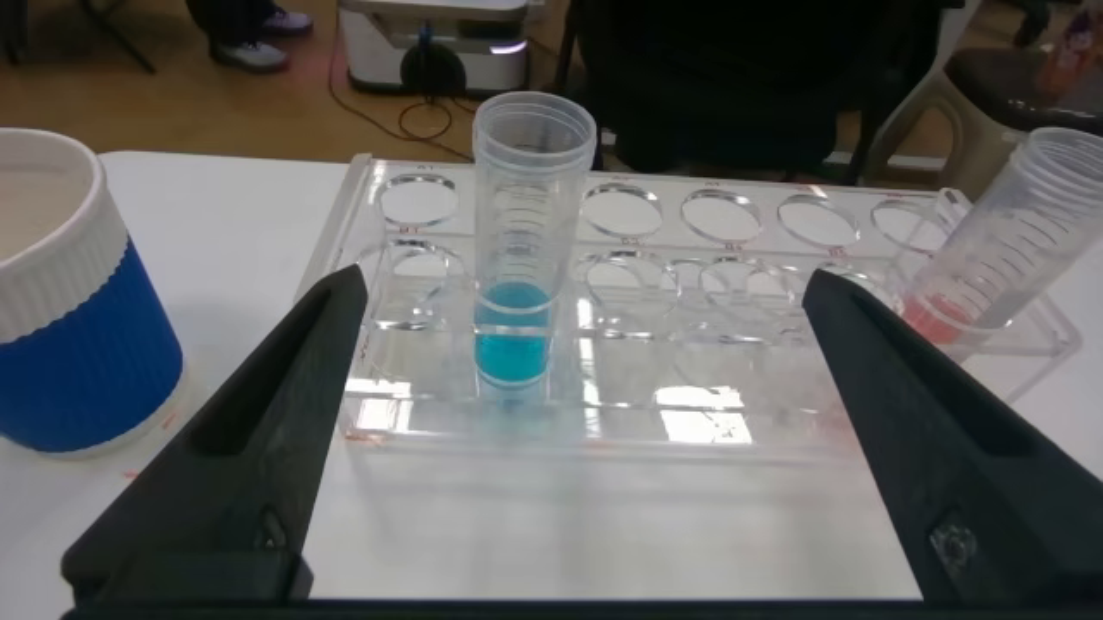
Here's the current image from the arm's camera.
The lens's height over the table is 19 cm.
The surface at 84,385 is 4 cm above the table.
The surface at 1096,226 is 11 cm above the table.
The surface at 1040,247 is 10 cm above the table.
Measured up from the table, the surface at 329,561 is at 0 cm.
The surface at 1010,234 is 10 cm above the table.
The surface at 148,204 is 0 cm above the table.
